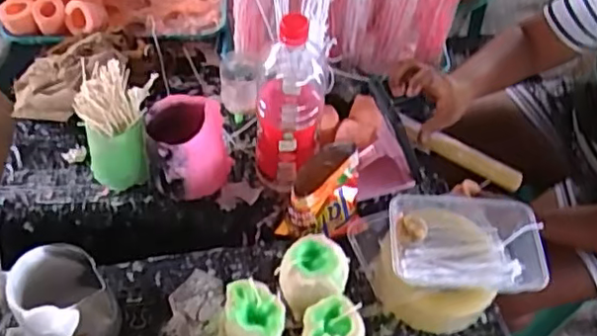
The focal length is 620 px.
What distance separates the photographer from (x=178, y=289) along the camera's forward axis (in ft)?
2.332

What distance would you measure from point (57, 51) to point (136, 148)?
260 millimetres

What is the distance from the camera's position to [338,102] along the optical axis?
84.2cm

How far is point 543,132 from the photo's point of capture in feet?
3.569

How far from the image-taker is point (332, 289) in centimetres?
65.2

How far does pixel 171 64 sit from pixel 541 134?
0.639 metres

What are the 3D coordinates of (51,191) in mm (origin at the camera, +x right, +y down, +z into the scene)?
(-309, 29, 783)

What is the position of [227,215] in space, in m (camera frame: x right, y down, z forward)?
(-0.089, 0.060, 0.787)

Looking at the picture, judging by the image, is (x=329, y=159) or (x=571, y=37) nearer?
(x=329, y=159)

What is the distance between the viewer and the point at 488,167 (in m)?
0.843

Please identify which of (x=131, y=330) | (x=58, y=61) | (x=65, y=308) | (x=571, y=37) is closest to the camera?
(x=65, y=308)

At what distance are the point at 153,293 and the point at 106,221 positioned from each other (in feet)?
0.419

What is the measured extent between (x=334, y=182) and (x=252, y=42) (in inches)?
10.09

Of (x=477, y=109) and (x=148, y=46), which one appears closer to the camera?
(x=148, y=46)

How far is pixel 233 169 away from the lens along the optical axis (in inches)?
32.42

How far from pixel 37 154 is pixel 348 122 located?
0.406 metres

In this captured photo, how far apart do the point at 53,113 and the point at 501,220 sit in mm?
595

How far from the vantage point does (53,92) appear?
85.2cm

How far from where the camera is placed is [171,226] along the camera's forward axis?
30.96 inches

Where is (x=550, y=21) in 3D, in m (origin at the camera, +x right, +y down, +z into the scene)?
(0.394, -0.230, 0.977)

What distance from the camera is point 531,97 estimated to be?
1.151 metres

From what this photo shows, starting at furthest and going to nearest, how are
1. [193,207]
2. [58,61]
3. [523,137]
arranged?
[523,137] → [58,61] → [193,207]

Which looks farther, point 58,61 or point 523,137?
point 523,137
